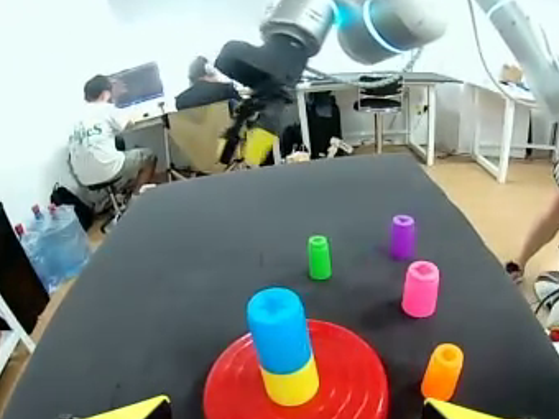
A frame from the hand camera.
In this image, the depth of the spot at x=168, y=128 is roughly 207.7 centimeters.
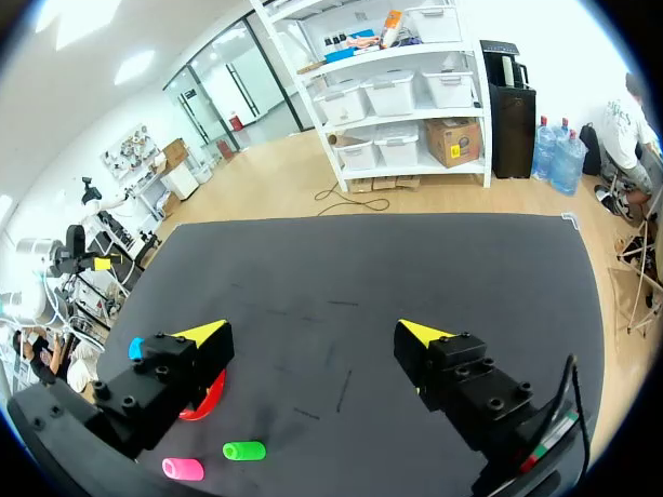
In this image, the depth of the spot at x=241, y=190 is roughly 268.5 centimeters.
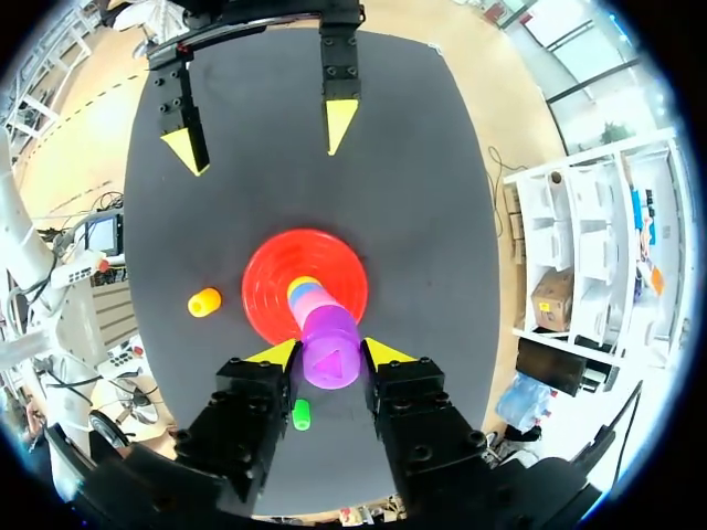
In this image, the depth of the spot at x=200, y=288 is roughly 29.2 centimeters.
